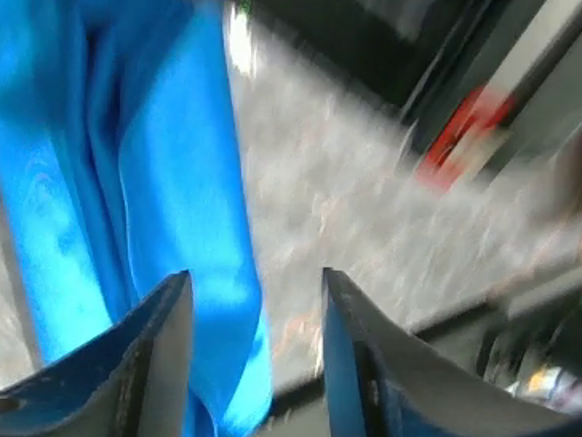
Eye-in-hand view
Along the camera's viewing axis, the spot at pixel column 381, row 92 is 0.129 meters out.
Checking the spot at pixel column 486, row 167 against the spot at pixel column 213, row 368, the farther from the camera turns out to be the spot at pixel column 213, row 368.
The spot at pixel column 250, row 200 appears at a camera distance of 0.266 meters.
Between the spot at pixel column 509, row 152 and the spot at pixel column 294, row 232, the one that comes first in depth is the spot at pixel column 509, row 152.
From the lens, the spot at pixel column 485, row 407 is about 0.077 meters away.
Going straight from the spot at pixel column 381, row 92 to the spot at pixel column 485, row 407 covers 0.071 meters.
The straight-line distance between the spot at pixel column 486, row 167 and the spot at pixel column 250, row 200 is 0.157 meters.
